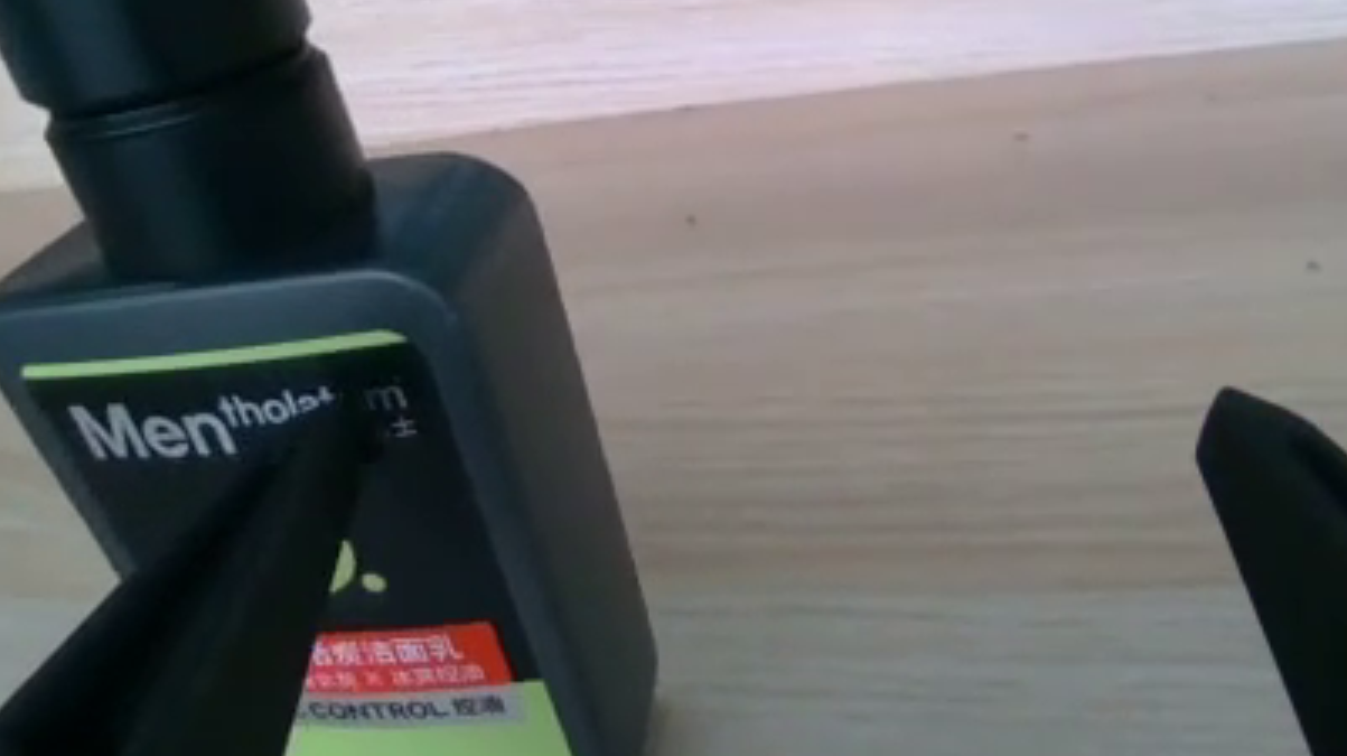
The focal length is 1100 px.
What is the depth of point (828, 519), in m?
0.22
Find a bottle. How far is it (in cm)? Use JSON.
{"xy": [283, 277], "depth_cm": 12.0}
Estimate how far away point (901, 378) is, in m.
0.26
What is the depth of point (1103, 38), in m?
0.41
